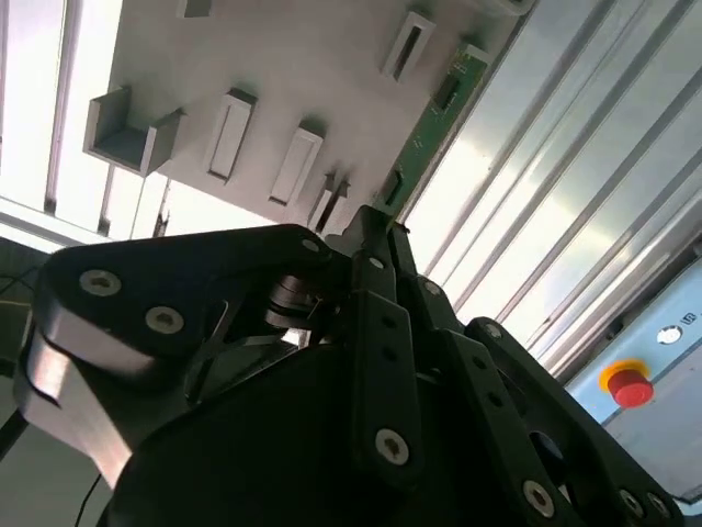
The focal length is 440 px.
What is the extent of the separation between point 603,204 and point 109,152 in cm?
32.7

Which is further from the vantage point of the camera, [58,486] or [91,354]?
[58,486]

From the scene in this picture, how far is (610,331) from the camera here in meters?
0.354

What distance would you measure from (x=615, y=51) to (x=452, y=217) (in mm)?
139

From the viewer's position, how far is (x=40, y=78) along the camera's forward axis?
0.273 meters

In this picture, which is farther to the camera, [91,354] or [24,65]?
[24,65]

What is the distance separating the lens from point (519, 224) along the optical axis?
31.6 cm

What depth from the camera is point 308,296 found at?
0.116 meters

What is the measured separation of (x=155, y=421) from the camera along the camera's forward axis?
0.224ft

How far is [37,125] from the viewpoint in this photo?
28.9cm

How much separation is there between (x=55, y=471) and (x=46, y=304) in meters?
1.919

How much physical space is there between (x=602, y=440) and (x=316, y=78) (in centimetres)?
23.6

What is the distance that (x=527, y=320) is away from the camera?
14.26 inches

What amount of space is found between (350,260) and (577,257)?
0.265 meters

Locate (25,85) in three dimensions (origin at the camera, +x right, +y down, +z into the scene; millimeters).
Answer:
(-207, -112, 275)

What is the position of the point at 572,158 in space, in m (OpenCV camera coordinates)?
(0.149, -0.068, 0.289)

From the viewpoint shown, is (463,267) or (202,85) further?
(463,267)

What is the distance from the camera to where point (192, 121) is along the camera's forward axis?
0.909ft

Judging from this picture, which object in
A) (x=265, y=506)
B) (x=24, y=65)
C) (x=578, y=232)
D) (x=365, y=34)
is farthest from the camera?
(x=578, y=232)

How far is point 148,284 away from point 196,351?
16 mm

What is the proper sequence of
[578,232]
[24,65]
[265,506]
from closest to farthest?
[265,506]
[24,65]
[578,232]

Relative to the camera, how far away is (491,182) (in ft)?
0.985

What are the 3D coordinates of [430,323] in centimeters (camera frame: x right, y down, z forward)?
(2.1, 1.6, 11.3)
